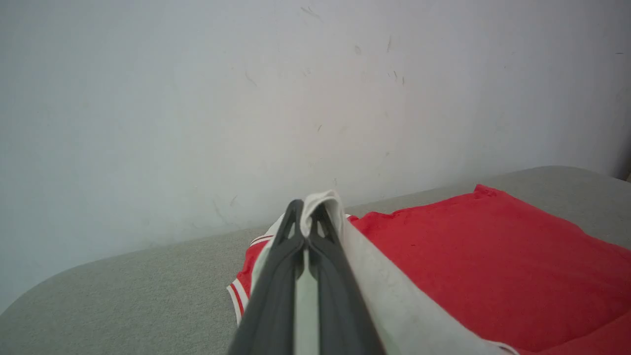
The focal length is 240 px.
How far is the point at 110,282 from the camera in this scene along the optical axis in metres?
0.322

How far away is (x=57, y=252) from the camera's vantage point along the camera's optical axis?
1.557 ft

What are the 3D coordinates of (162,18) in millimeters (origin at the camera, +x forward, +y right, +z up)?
(357, -227, 233)

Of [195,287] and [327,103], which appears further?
[327,103]

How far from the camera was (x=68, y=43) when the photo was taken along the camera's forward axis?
34.2 centimetres

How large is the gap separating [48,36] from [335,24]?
0.442 m

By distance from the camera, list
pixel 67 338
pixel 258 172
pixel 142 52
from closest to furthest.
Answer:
pixel 67 338 → pixel 142 52 → pixel 258 172

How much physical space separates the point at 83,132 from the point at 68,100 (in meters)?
0.054

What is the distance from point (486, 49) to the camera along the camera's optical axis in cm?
49.0

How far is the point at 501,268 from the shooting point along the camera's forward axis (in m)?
0.249

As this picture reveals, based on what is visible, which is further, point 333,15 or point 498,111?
point 498,111

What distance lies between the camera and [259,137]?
1.525 feet

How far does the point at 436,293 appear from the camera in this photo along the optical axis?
0.764 feet

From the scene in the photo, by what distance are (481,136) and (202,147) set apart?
63.0cm

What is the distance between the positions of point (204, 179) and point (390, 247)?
364 millimetres

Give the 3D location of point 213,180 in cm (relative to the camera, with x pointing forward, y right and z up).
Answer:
(48.2, -19.7, -1.8)

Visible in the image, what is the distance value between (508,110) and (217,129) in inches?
26.05

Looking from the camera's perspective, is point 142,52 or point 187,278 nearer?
point 187,278

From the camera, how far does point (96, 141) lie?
0.408 m

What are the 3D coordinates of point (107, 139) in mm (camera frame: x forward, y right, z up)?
(411, -355, 56)

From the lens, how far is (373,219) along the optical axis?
0.362 meters

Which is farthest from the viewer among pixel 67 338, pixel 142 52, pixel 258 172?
pixel 258 172

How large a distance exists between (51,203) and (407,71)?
28.60 inches
